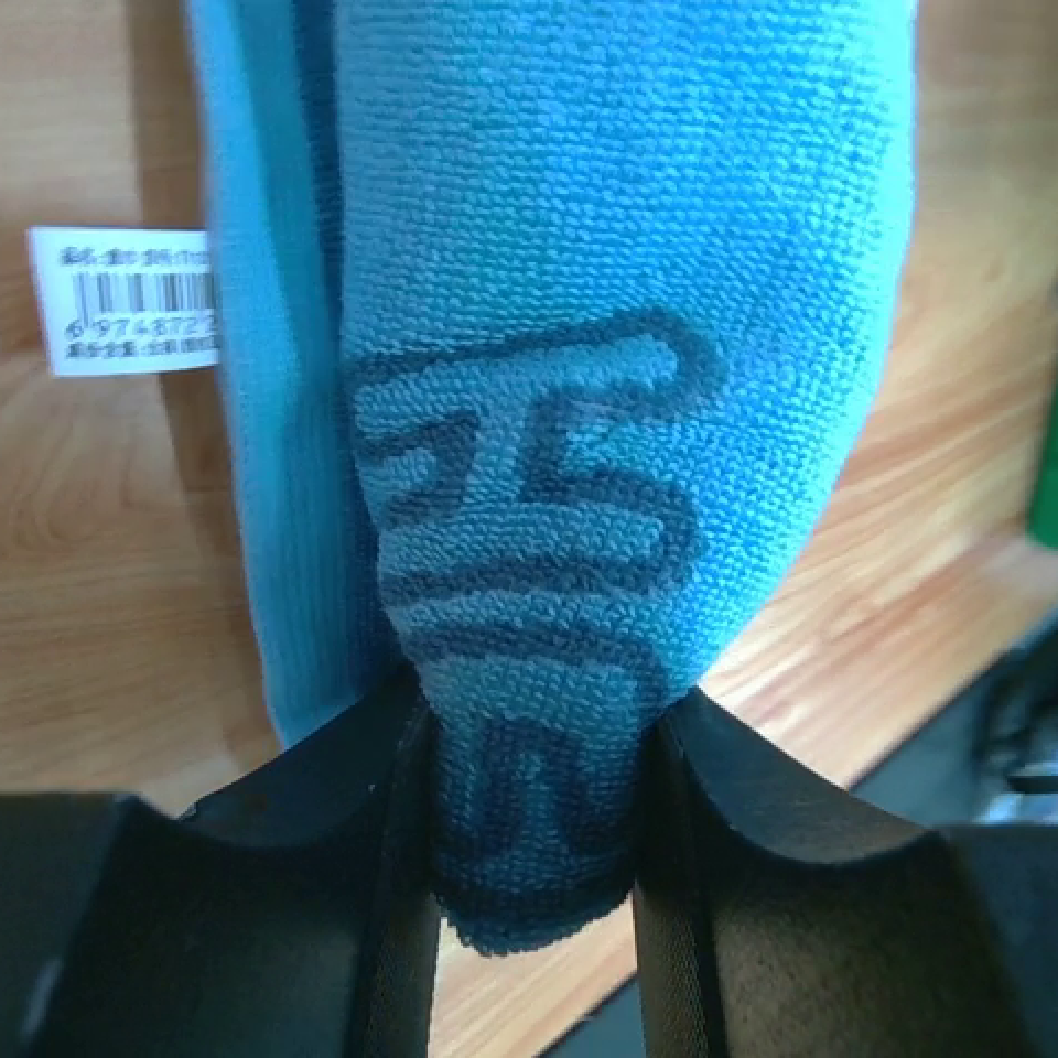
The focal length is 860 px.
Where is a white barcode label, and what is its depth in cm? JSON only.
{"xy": [122, 292], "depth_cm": 10.1}
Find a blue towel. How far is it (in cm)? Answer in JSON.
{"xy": [627, 210], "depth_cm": 9.0}
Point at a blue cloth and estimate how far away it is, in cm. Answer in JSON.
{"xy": [327, 649], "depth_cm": 11.9}
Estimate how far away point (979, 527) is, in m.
0.317
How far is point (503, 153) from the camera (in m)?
0.090
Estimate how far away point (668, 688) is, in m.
0.100
